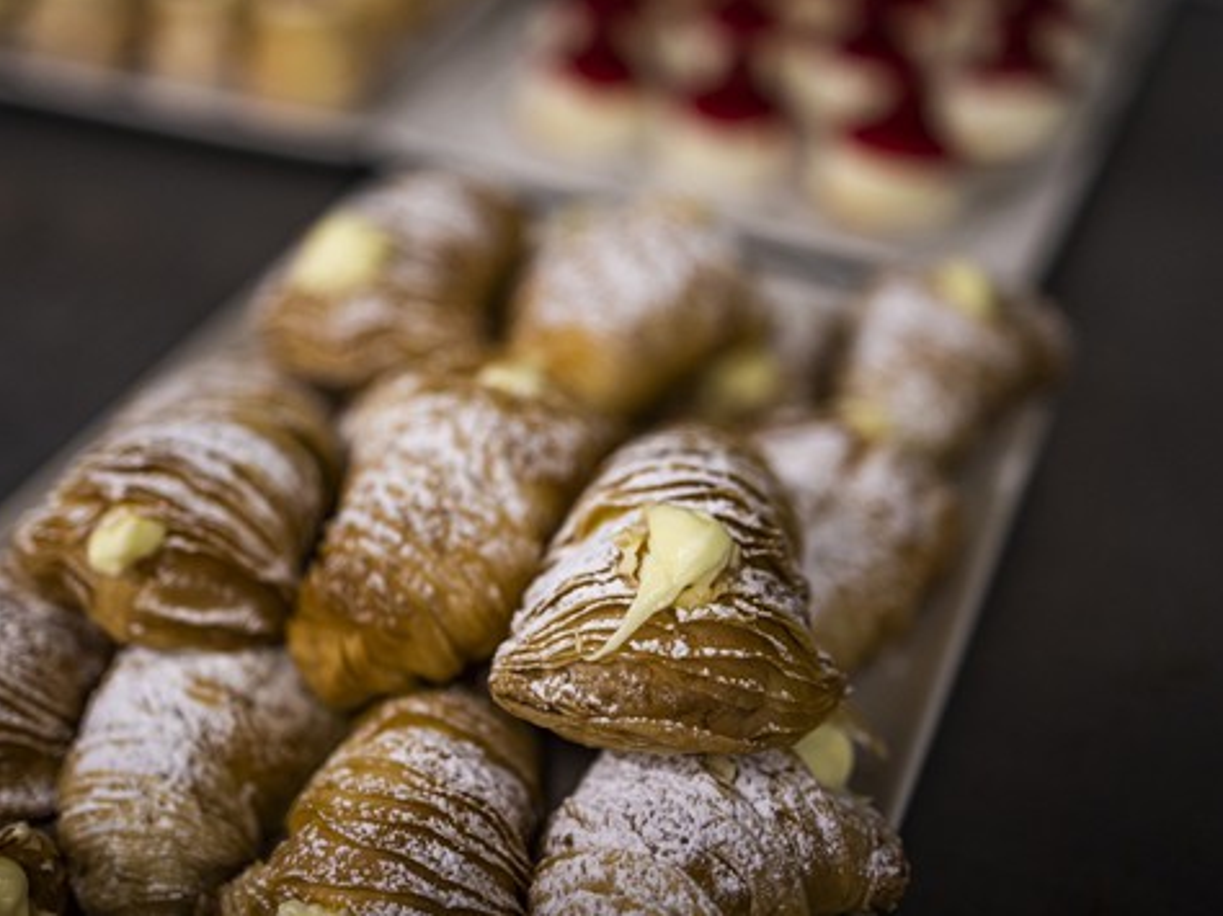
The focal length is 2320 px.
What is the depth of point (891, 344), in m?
0.691
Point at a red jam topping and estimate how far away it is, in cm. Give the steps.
Position in the image: (904, 132)
Edge pixels: (852, 127), (948, 148)
Size in pixels = sqrt((948 - 852)^2 + (148 - 127)^2) = 98 px
Real size ≈ 3.5 cm
Depth = focal length * real size / size in pixels = 2320 * 3.5 / 98 = 82.9 cm
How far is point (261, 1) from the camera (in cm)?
90.9
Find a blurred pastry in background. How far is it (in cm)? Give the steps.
Position in the image: (390, 279)
Edge pixels: (269, 352), (517, 207)
Size in pixels = sqrt((517 - 269)^2 + (352 - 207)^2) = 287 px
Real size ≈ 8.3 cm
Depth = focal length * real size / size in pixels = 2320 * 8.3 / 287 = 67.1 cm
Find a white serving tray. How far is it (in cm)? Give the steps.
Position in the image: (788, 220)
Edge pixels: (377, 143), (1105, 143)
Size in pixels = 1105 - 377 = 728 px
Real size ≈ 27.4 cm
Depth = focal length * real size / size in pixels = 2320 * 27.4 / 728 = 87.3 cm
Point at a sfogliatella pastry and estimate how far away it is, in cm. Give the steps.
Position in the image: (672, 610)
Edge pixels: (612, 746), (741, 445)
Size in pixels = sqrt((741 - 612)^2 + (746 - 445)^2) = 327 px
Real size ≈ 7.5 cm
Depth = focal length * real size / size in pixels = 2320 * 7.5 / 327 = 53.2 cm
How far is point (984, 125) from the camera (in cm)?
86.5
